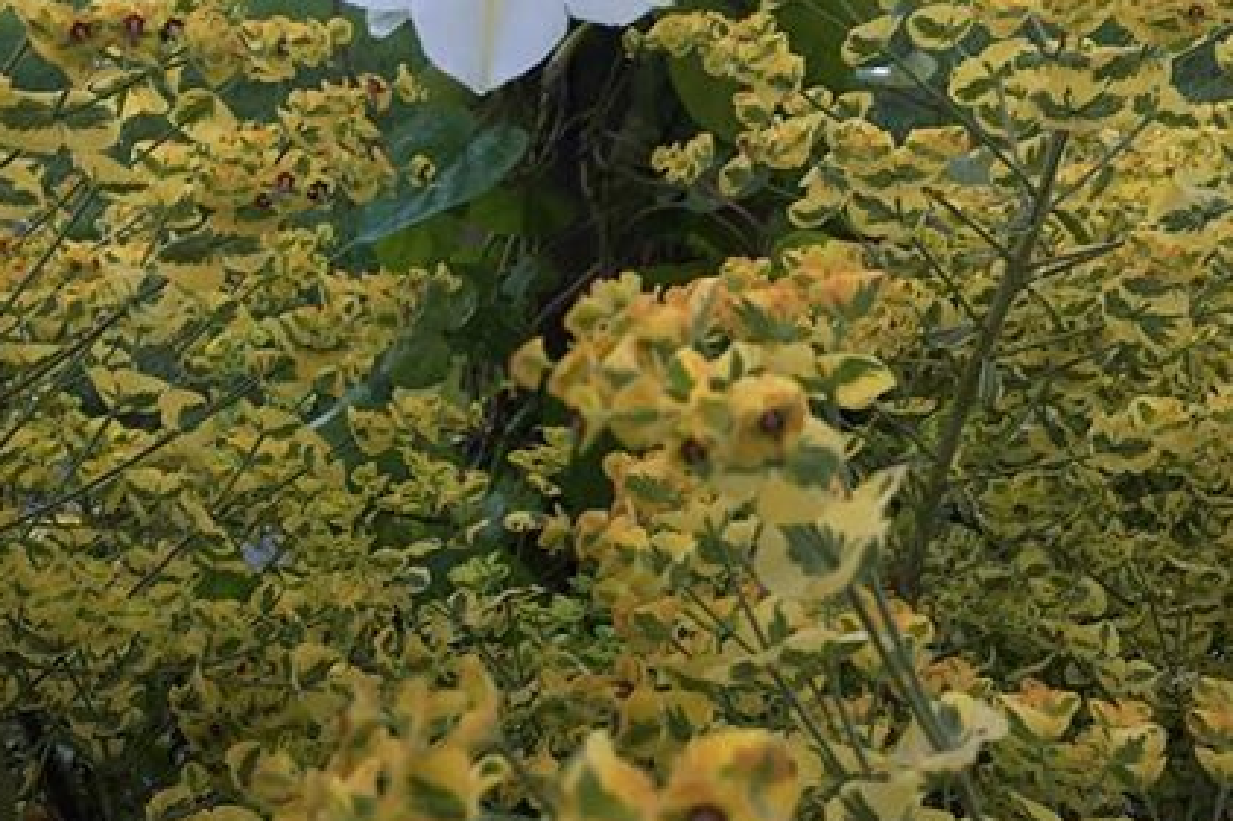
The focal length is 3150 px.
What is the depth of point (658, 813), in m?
0.744
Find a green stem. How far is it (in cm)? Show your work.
Position in the image: (980, 372)
Edges: (904, 594), (1062, 132)
Span in the image = sqrt((1062 - 904)^2 + (594 - 132)^2) = 488 px
Physical span: about 19.3 cm
Distance from the camera = focal length * physical span / span in the image = 3150 * 19.3 / 488 = 124.6 cm
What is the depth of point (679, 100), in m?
1.631
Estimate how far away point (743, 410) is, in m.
0.783
